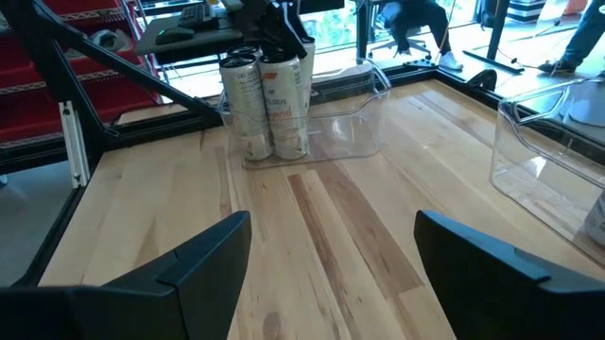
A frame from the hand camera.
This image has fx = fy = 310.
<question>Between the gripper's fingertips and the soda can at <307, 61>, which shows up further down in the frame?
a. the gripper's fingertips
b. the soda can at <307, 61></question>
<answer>a</answer>
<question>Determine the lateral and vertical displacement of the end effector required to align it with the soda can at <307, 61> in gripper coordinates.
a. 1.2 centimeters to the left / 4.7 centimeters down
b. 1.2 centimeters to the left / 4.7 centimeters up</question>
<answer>b</answer>
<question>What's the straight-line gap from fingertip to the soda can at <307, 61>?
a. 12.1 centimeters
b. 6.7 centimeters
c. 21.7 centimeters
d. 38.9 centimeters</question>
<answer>d</answer>
